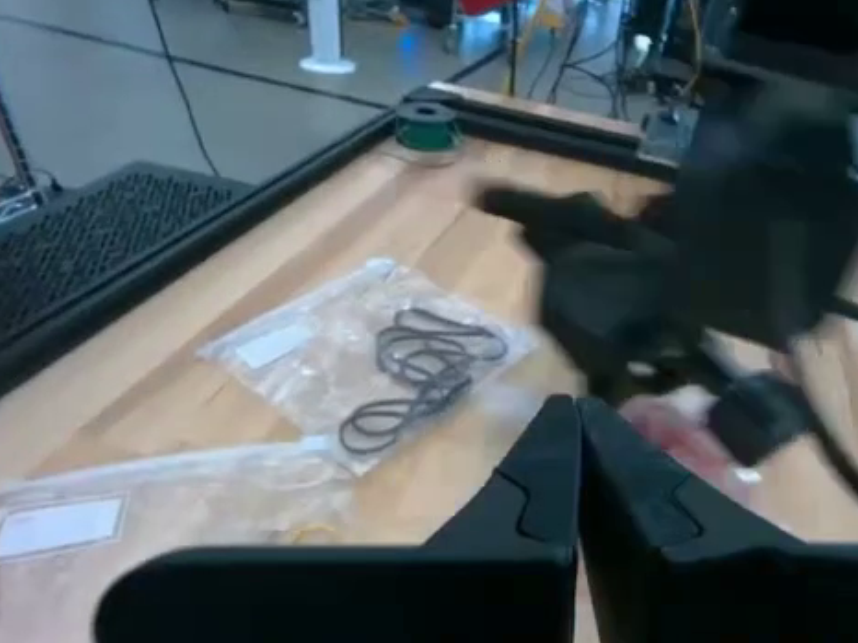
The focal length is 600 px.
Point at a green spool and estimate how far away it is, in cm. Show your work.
Location: (426, 120)
Opposite edges: (396, 127), (455, 127)
Size in the image = 455 − 396 = 59 px
Real size ≈ 6.6 cm
Depth = focal length × real size / size in the image = 600 × 6.6 / 59 = 67.1 cm
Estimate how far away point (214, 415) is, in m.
0.330
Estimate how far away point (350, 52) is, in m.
3.662
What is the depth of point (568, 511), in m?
0.064
